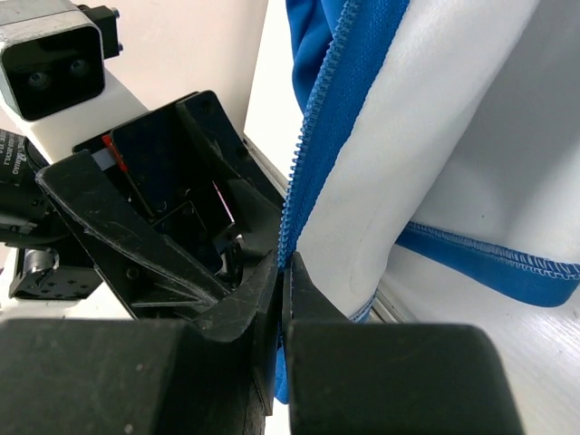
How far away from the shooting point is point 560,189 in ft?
0.601

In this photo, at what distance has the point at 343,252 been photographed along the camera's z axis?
183mm

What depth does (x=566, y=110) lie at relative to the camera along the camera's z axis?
180 millimetres

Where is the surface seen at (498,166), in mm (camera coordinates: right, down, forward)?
(120, -29, 212)

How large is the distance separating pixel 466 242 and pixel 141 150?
0.653 ft

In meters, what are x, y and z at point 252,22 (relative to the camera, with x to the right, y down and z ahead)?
(-0.071, -0.301, 0.552)

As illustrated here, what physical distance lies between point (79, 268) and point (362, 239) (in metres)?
0.214

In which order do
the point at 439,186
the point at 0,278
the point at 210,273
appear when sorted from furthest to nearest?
the point at 0,278
the point at 439,186
the point at 210,273

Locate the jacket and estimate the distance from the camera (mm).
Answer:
[435,136], 171 mm

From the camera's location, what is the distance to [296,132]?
44.5 centimetres

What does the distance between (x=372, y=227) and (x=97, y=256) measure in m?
0.134

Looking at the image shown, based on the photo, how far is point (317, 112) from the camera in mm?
120

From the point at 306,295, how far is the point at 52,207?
197 millimetres

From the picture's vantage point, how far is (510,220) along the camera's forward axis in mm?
206

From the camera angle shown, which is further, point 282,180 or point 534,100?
point 282,180

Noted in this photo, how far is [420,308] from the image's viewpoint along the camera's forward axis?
269 mm

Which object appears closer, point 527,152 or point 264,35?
point 527,152

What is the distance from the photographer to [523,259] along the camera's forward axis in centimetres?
19.4
